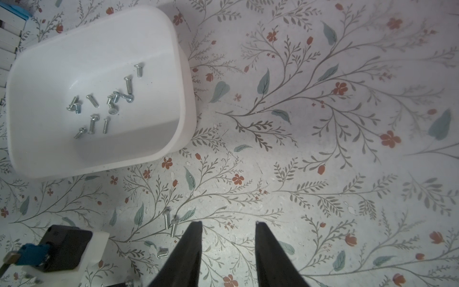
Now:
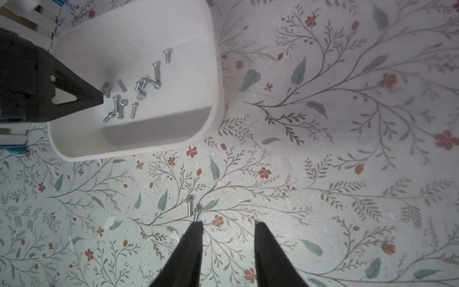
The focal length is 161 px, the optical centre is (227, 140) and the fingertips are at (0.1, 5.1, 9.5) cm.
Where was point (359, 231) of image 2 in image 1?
[325, 227]
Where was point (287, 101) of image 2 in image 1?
[255, 110]
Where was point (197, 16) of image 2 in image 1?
[164, 32]
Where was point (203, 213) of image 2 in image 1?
[180, 224]
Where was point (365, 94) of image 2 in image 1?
[322, 101]
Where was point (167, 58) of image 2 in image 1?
[139, 72]
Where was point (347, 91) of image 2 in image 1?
[307, 99]
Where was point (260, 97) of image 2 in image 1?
[230, 107]
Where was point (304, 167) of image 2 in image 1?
[274, 171]
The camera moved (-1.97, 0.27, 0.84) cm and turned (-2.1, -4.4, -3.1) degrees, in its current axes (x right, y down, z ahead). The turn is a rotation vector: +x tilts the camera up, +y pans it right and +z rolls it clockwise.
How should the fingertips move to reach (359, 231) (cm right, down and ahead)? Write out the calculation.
Same point in image 1: (325, 227)
Lens distortion: small
Corrected for the turn = (325, 227) rotated by (2.1, 4.4, 3.1) degrees = (336, 229)
Disparity in x = 336 − 359 = -23 px
Pixels from centre = 336 − 227 = 109 px
Depth = (focal length × move right − pixels from centre × move ahead) ÷ disparity = (161 × (-1.97) − 109 × 0.84) ÷ (-23) = (-317.17 − 91.56) ÷ (-23) = -408.73 ÷ (-23) = 17.8 cm
Right of the camera ≈ 14.7 cm
Down from the camera ≈ 9.4 cm
From the fingertips = (right, down, depth) − fingertips = (14.7, 9.4, 17.8) − (0.1, 5.1, 9.5) = (14.6, 4.3, 8.3) cm
Between the fingers? no
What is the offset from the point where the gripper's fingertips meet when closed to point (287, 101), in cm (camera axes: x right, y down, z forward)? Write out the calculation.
Same point in image 1: (255, 110)
Lens distortion: small
Corrected for the turn = (255, 110) rotated by (2.1, 4.4, 3.1) degrees = (270, 105)
Disparity in x = 270 − 287 = -17 px
Pixels from centre = 270 − 227 = 43 px
Depth = (focal length × move right − pixels from centre × move ahead) ÷ disparity = (161 × (-1.97) − 43 × 0.84) ÷ (-17) = (-317.17 − 36.12) ÷ (-17) = -353.29 ÷ (-17) = 20.8 cm
Right of the camera ≈ 7.8 cm
Down from the camera ≈ -4.7 cm
From the fingertips = (right, down, depth) − fingertips = (7.8, -4.7, 20.8) − (0.1, 5.1, 9.5) = (7.7, -9.8, 11.3) cm
Between the fingers? no
